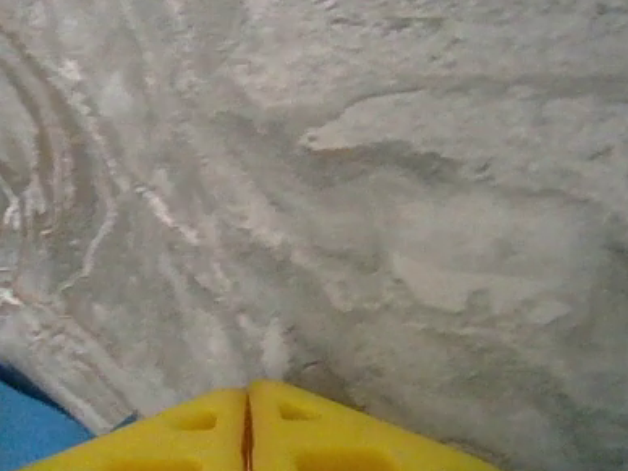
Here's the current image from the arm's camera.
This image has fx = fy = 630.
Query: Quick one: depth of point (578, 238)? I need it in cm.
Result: 6.9
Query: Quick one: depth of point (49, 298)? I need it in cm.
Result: 13.7
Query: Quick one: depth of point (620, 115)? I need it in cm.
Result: 6.4
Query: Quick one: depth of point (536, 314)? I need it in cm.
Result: 7.3
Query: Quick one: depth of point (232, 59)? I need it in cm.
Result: 9.1
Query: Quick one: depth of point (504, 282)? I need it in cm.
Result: 7.5
